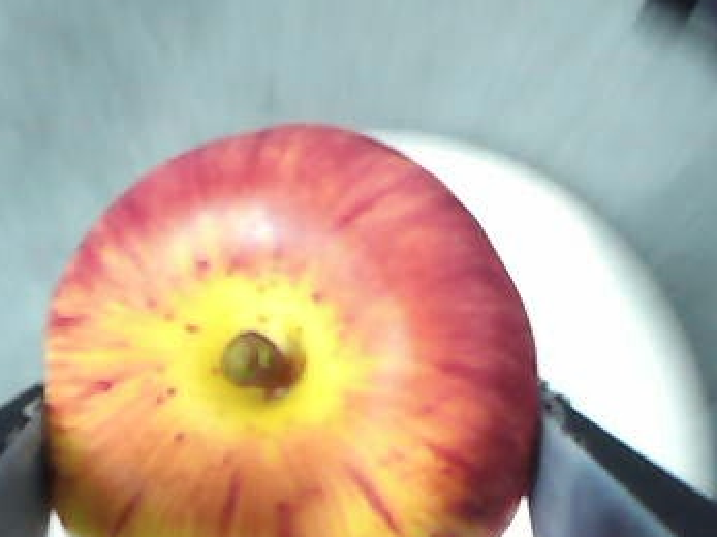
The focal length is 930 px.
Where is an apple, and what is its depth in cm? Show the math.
Position in the image: (292, 360)
Edge pixels: (47, 404), (535, 369)
Apparent size = √((535 - 47)² + (404 - 369)²) = 489 px
Actual size ≈ 6.2 cm
Depth = focal length × actual size / apparent size = 930 × 6.2 / 489 = 11.8 cm
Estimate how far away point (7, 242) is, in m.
0.36
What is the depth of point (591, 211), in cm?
31.5
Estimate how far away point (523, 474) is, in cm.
11.8
